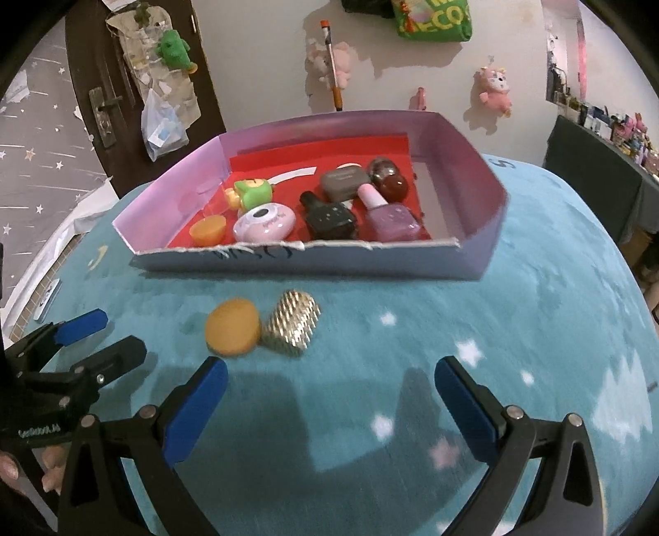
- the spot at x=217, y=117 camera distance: 42.1in
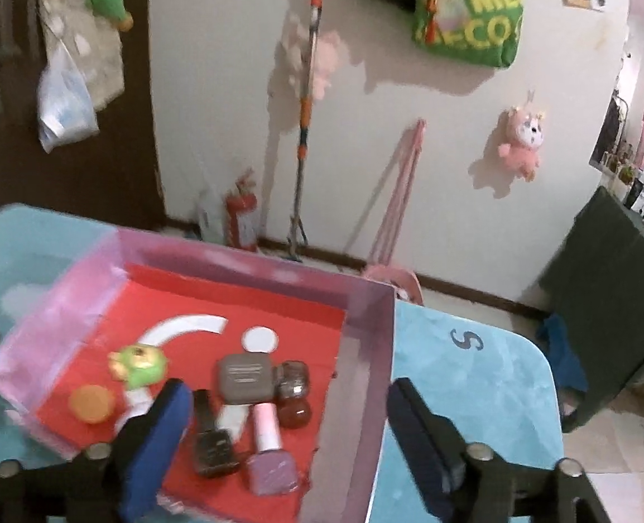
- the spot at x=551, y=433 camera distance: 10.9in
